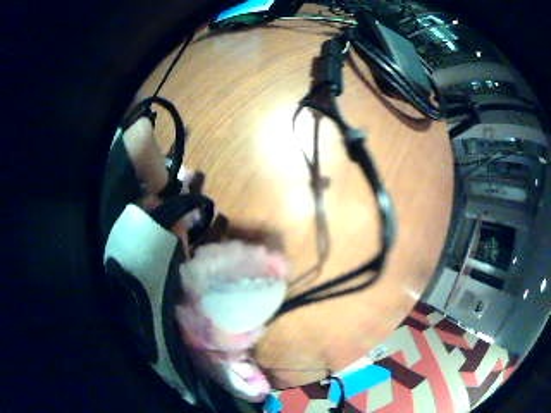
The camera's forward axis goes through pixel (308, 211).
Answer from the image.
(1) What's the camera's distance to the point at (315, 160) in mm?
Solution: 75
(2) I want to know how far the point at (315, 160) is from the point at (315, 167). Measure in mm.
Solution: 4
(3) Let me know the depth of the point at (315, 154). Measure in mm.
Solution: 74
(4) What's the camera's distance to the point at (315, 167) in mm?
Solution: 75
